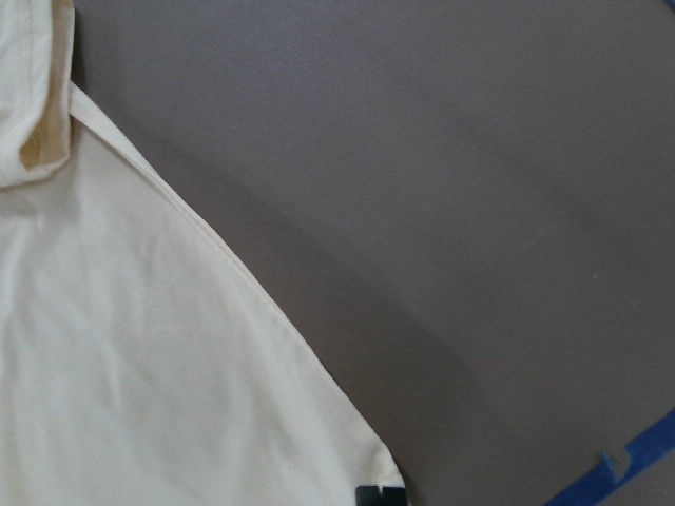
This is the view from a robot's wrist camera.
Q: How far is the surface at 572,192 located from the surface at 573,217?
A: ~1.0 cm
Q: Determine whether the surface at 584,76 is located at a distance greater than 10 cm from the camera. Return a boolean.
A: true
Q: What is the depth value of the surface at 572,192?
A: ~18.3 cm
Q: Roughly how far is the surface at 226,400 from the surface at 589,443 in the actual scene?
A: ~13.9 cm
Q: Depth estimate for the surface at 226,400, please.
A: ~20.0 cm
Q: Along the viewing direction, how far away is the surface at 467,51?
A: ~19.5 cm
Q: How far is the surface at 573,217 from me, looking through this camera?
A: ~18.3 cm
